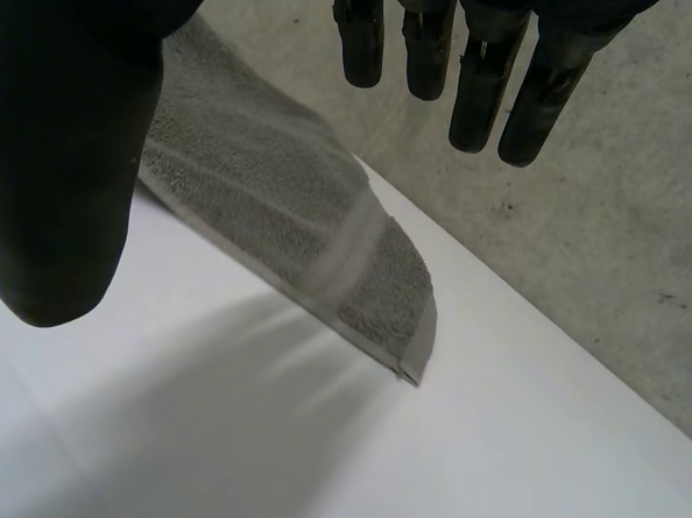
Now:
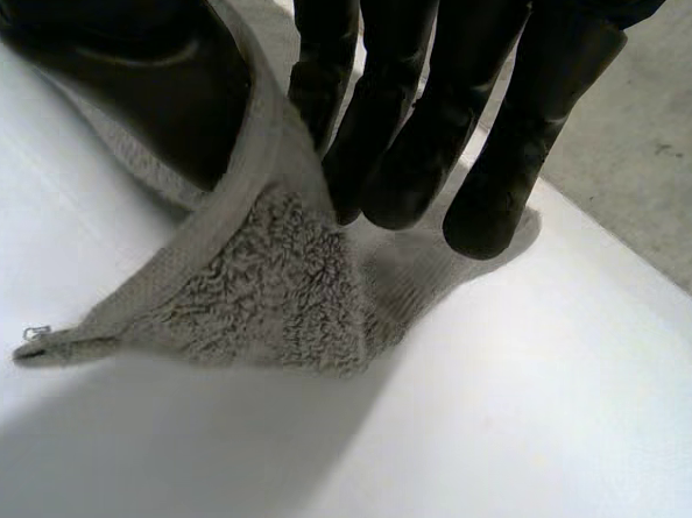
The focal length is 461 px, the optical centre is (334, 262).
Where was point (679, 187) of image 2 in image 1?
[686, 338]
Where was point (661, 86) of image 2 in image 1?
[661, 240]
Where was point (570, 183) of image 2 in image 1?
[574, 323]
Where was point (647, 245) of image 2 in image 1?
[656, 393]
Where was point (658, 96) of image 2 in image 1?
[659, 248]
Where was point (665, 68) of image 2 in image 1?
[664, 223]
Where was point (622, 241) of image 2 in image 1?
[630, 386]
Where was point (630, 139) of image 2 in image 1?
[634, 286]
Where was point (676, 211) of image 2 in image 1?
[684, 361]
